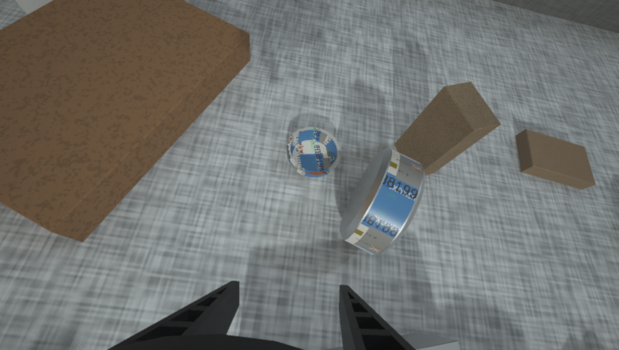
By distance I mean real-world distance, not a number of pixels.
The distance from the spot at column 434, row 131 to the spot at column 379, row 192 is 0.103 meters.
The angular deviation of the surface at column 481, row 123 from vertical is 89 deg.
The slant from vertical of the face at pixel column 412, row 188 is 86 deg.
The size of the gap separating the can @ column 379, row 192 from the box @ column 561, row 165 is 0.177 meters.
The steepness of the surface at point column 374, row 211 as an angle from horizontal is 39 deg.
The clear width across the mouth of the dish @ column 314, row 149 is 0.048 meters.
